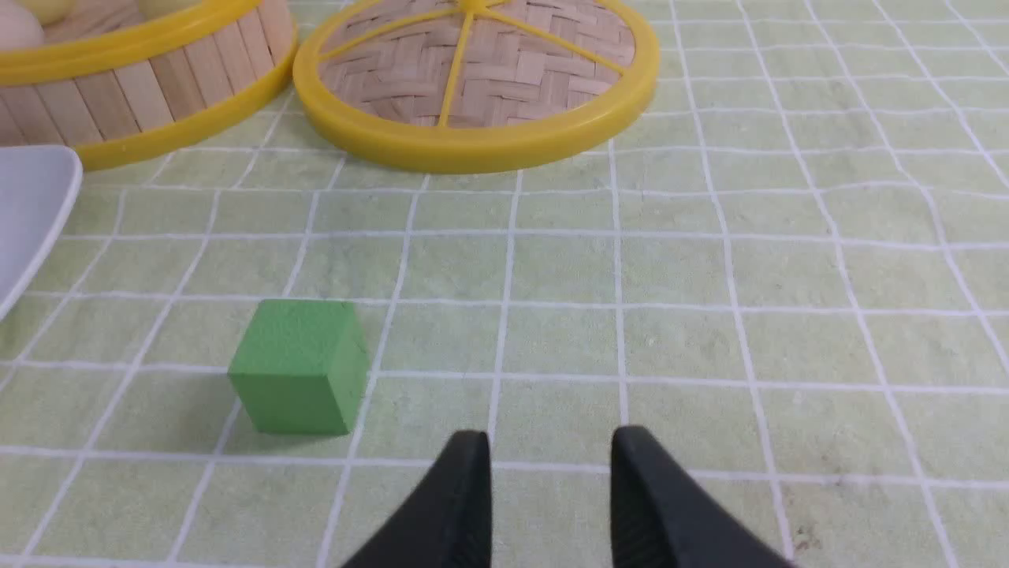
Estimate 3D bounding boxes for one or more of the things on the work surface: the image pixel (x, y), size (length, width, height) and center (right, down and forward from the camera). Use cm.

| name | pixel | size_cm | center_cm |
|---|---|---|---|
| green cube | [298, 367] | [3.7, 3.4, 3.6] | [-7.1, 3.2, 26.2] |

